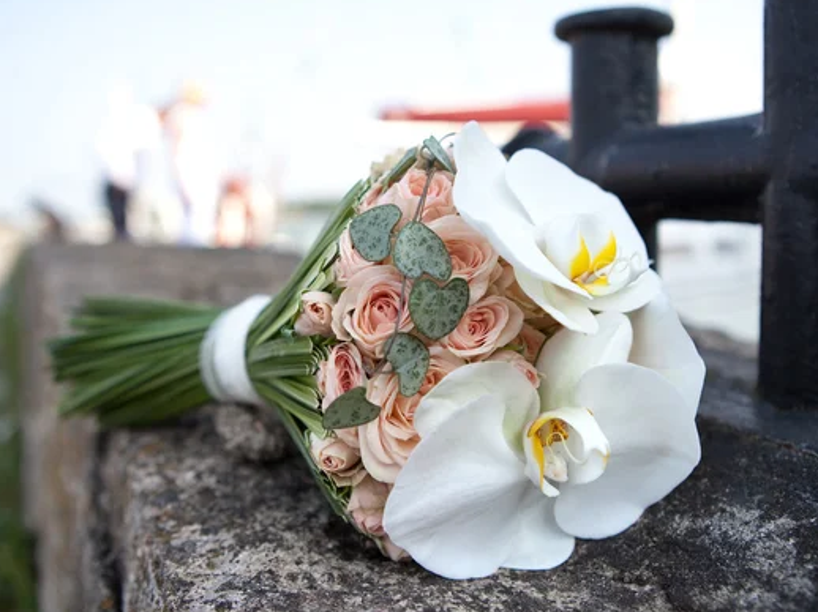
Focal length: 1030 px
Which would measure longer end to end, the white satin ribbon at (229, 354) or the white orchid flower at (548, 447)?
the white orchid flower
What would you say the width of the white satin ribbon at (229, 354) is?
about 2.0cm
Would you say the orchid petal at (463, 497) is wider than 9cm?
no
